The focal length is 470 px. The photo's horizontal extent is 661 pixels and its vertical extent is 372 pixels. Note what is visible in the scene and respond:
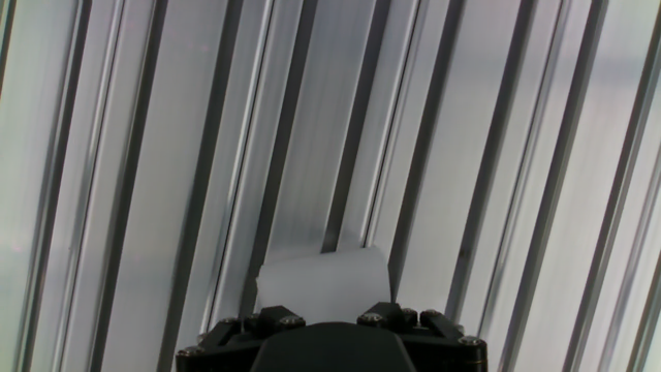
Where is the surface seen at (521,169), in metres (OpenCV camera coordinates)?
(0.109, -0.013, 0.274)

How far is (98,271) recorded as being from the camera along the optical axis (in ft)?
0.881

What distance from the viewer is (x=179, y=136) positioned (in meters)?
0.263

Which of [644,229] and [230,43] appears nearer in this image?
[230,43]

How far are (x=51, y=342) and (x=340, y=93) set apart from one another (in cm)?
22.1

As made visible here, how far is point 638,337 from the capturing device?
0.940ft

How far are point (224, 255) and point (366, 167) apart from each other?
97mm

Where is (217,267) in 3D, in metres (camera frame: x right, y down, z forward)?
(-0.068, 0.043, 0.272)

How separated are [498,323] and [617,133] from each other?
0.132 m

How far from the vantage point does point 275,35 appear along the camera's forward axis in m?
0.260

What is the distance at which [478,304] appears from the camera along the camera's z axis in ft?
0.920

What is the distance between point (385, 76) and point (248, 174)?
96mm

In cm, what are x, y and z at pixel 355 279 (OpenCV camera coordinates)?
(1.1, 4.4, 23.4)

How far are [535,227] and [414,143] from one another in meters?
0.088

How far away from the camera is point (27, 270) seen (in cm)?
26.7

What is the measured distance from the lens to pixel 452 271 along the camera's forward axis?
278mm

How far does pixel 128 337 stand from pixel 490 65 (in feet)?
0.857

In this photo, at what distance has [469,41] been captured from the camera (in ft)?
0.870

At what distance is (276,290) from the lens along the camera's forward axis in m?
0.231
